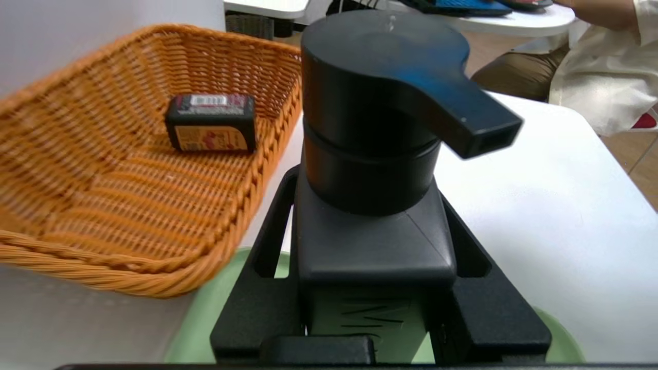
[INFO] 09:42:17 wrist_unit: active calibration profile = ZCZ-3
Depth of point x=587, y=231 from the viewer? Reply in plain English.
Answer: Depth: 33.1 centimetres.
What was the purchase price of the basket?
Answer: The photo cannot show that.
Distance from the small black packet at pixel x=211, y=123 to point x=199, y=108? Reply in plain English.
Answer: roughly 1.8 centimetres
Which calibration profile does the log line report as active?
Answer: The active calibration profile is ZCZ-3.
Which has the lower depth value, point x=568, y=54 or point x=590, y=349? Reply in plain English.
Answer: The nearer one is point x=590, y=349.
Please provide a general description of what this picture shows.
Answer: The picture shows a black gripper-like device with a cylindrical top in front of a white table, with a woven basket holding a small dark packet on the left and a partly visible person in the background.
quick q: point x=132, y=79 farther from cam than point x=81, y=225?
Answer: yes
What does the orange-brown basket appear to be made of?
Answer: Woven wicker or a similar material.
